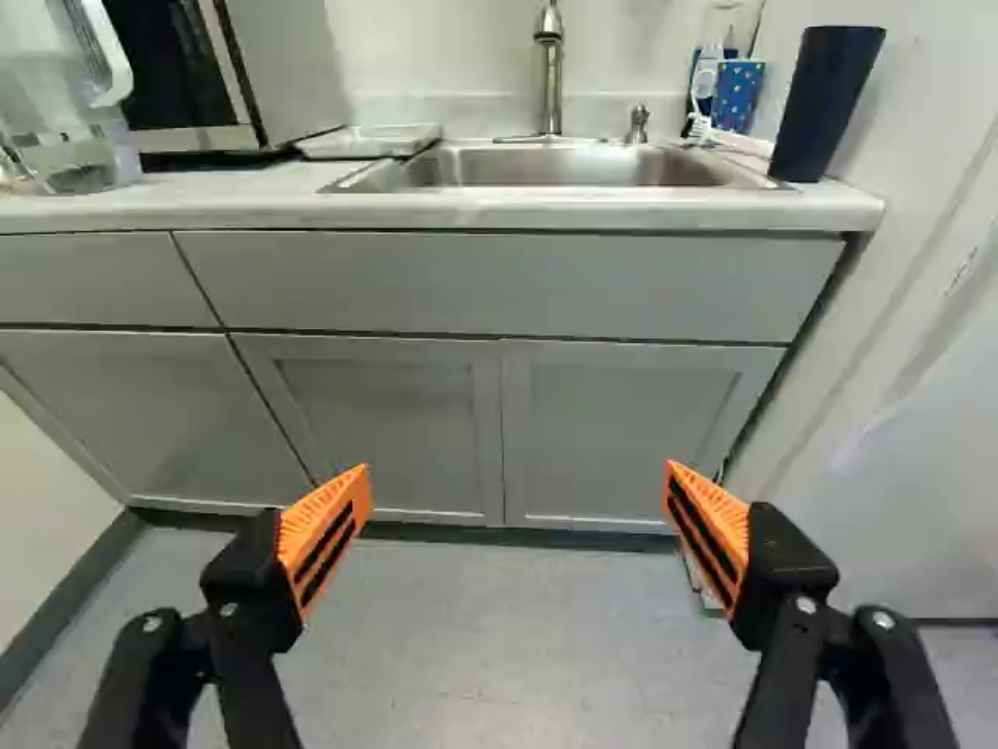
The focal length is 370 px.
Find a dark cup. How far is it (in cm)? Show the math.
Location: (836, 58)
Opposite edges: (790, 88), (852, 112)
Apparent span = √((852 - 790)² + (112 - 88)²) = 66 px
Actual span ≈ 8.1 cm
Depth = focal length × actual span / apparent span = 370 × 8.1 / 66 = 45.4 cm
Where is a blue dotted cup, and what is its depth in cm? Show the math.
Location: (739, 77)
Opposite edges: (716, 91), (756, 98)
Apparent span = √((756 - 716)² + (98 - 91)²) = 41 px
Actual span ≈ 8.0 cm
Depth = focal length × actual span / apparent span = 370 × 8.0 / 41 = 72.2 cm
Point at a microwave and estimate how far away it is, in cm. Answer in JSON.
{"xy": [234, 74], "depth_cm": 55.3}
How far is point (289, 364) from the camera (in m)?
0.657
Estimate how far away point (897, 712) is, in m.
0.077
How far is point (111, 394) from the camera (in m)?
0.726
